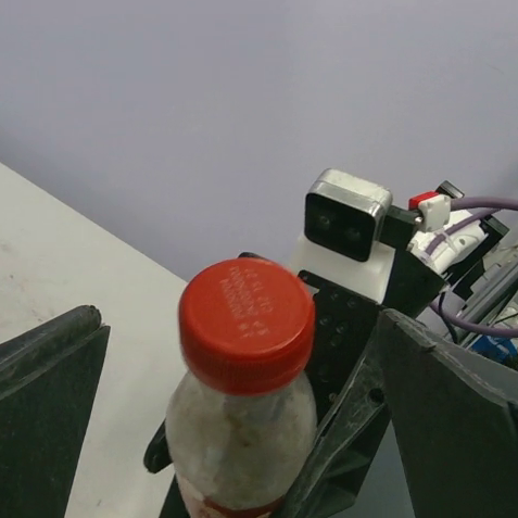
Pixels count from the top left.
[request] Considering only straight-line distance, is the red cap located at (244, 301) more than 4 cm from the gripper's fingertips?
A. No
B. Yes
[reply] A.
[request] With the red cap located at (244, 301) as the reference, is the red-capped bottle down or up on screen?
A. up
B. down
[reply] B.
